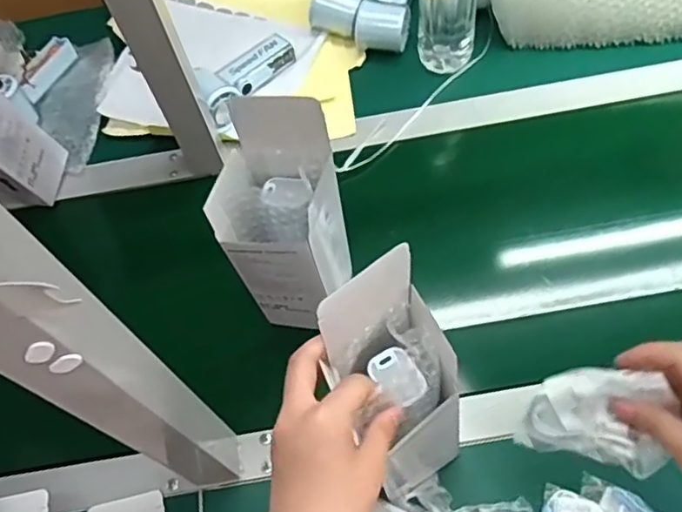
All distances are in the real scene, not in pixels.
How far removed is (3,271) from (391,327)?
0.241 metres

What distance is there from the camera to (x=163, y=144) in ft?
2.412

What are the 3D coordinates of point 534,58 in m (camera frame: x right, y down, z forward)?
(0.237, -0.241, 0.750)

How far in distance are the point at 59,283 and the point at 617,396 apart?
326mm

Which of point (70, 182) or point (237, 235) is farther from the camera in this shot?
point (70, 182)

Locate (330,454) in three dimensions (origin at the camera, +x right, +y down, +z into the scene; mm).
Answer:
(-6, 104, 320)

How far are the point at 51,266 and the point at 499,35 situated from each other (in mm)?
640

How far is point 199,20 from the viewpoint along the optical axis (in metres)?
0.776

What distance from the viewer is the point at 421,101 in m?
0.730

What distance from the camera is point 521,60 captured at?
0.748m

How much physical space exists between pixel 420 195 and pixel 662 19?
0.546 meters

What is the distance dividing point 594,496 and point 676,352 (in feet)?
0.670

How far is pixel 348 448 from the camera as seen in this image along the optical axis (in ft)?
1.072

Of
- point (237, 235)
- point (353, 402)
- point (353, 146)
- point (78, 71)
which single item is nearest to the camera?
point (353, 402)

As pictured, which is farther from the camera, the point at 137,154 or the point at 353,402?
the point at 137,154

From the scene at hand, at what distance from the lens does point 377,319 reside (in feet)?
1.309

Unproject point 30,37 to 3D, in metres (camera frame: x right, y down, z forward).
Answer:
(-0.418, -0.294, 0.832)

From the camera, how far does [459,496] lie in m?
0.512

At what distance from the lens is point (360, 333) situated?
0.392m

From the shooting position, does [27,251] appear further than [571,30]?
No

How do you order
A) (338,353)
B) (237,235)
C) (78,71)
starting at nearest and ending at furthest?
1. (338,353)
2. (237,235)
3. (78,71)

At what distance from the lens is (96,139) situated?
738 millimetres

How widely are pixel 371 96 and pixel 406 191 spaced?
44.9cm
